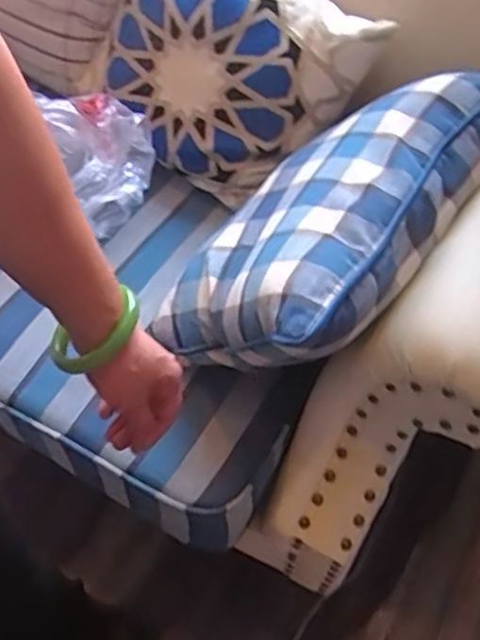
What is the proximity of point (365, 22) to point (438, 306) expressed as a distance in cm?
41.5

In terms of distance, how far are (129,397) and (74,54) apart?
2.429 ft

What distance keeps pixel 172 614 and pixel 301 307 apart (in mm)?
685

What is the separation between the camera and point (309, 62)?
0.846 meters

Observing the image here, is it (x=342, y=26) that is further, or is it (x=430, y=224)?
(x=342, y=26)

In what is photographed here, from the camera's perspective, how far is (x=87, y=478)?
0.881 m

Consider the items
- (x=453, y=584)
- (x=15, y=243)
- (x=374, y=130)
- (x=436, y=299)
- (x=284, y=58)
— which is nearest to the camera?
(x=15, y=243)

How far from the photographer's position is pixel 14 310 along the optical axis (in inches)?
34.01

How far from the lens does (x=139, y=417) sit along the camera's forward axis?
52.9cm

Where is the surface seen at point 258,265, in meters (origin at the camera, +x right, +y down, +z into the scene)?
(0.020, -0.057, 0.678)

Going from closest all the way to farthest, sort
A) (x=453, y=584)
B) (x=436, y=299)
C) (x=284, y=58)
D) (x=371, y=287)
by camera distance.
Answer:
(x=371, y=287) → (x=436, y=299) → (x=284, y=58) → (x=453, y=584)

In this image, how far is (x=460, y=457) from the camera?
1.107 meters

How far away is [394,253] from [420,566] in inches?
26.86

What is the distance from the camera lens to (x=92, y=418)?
2.653 feet

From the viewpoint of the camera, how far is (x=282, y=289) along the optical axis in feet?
2.008

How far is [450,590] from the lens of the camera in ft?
3.539

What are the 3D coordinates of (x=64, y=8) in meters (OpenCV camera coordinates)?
(-0.270, -0.482, 1.004)

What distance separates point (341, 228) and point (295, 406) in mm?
270

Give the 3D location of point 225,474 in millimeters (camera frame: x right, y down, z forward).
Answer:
(-15, 184, 802)

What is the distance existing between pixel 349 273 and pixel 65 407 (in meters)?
0.403

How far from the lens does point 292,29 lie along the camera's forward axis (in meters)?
0.844

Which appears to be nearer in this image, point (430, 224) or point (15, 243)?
point (15, 243)
